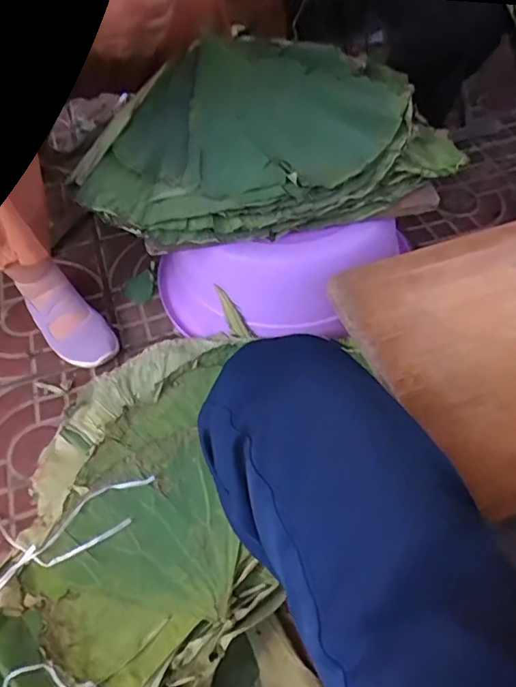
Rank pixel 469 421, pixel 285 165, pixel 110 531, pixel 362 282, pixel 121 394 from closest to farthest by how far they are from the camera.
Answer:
1. pixel 469 421
2. pixel 362 282
3. pixel 110 531
4. pixel 285 165
5. pixel 121 394

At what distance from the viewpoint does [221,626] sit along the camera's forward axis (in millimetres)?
599

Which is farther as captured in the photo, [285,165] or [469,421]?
[285,165]

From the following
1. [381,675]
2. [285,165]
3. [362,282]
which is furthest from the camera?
[285,165]

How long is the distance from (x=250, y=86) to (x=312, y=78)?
100mm

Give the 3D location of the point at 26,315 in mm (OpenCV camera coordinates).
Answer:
(-446, -55, 1047)

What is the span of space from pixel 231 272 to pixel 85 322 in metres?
0.29

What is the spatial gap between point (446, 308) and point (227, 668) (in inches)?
19.44

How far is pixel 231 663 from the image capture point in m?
0.64

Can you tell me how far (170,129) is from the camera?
2.718 feet

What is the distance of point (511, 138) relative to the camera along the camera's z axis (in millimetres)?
1407

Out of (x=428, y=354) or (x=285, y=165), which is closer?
(x=428, y=354)

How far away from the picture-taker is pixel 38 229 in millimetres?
817

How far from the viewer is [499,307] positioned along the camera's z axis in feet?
2.04

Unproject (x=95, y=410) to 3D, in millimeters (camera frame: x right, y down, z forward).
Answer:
(-262, 108, 874)

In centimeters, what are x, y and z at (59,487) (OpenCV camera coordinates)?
(-29.0, 21.1, 79.5)

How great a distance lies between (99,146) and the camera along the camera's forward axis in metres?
0.82

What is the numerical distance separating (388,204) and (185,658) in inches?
26.70

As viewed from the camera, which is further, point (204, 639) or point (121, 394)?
point (121, 394)

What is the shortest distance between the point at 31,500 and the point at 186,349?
1.088ft

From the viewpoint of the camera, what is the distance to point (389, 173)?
80.7cm

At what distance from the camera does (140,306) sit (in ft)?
3.42

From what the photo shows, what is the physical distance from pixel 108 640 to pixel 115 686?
5.0 centimetres
